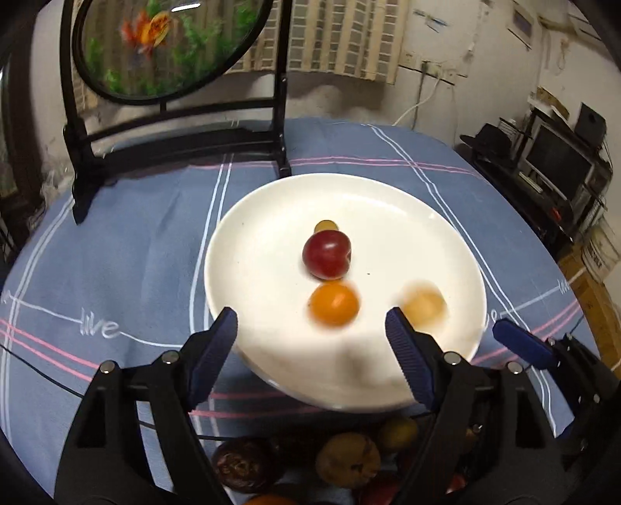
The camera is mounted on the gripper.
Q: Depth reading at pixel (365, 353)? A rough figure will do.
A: Pixel (365, 353) sits about 16 centimetres away.
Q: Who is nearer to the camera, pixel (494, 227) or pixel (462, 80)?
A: I'd say pixel (494, 227).
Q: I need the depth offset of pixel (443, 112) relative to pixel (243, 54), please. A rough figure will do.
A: By about 69 centimetres.
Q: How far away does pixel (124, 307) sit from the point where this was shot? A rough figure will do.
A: 17 centimetres from the camera.
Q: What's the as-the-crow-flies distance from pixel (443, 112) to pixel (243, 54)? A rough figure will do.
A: Around 110 centimetres, point to point.
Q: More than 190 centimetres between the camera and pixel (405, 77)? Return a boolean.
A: false
